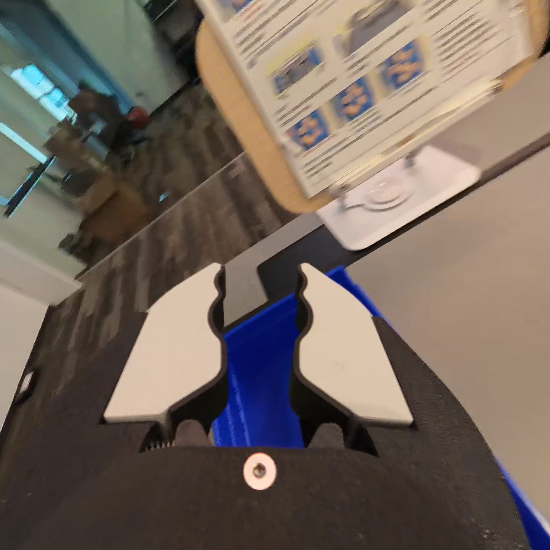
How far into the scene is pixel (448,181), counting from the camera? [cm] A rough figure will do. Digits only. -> 45
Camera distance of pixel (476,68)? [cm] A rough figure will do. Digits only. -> 32
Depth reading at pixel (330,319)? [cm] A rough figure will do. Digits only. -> 9
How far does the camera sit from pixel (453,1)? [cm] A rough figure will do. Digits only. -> 29
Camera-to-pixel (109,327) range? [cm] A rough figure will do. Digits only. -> 204
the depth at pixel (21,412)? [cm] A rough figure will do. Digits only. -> 197
